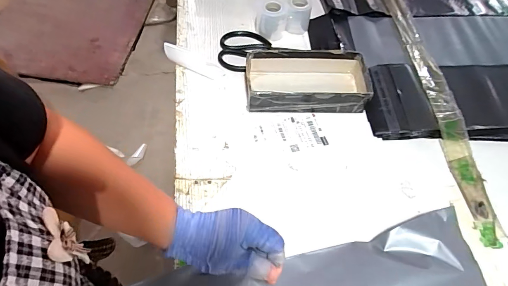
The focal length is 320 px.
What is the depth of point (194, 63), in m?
0.629
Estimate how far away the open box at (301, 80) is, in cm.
60.0
